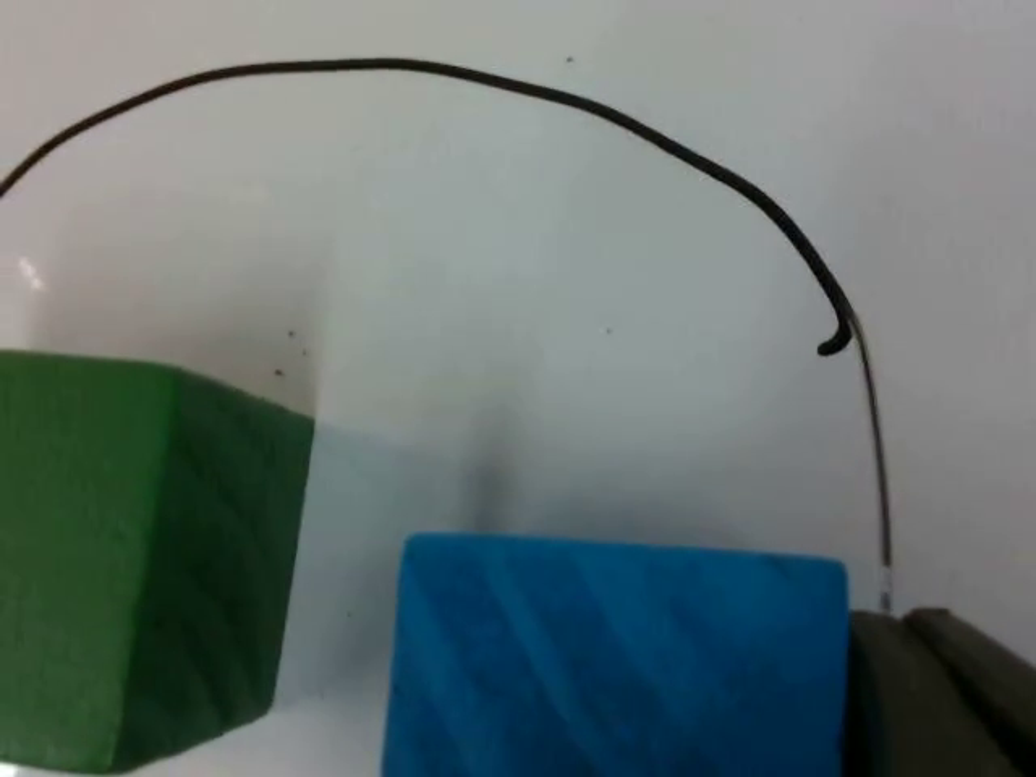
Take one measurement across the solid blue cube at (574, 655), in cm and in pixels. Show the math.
Real span ~ 4.6 cm
Edge pixels: (395, 655), (845, 655)
Span in the image = 845 - 395 = 450 px
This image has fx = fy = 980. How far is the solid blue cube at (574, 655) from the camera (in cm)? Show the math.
Depth = focal length * real span / span in the image = 980 * 4.6 / 450 = 10.0 cm
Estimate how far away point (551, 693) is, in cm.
10.0
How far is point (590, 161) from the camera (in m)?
0.171
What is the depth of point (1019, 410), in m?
0.156
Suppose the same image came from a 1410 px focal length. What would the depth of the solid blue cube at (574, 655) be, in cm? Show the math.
Depth = focal length * real span / span in the image = 1410 * 4.6 / 450 = 14.4 cm
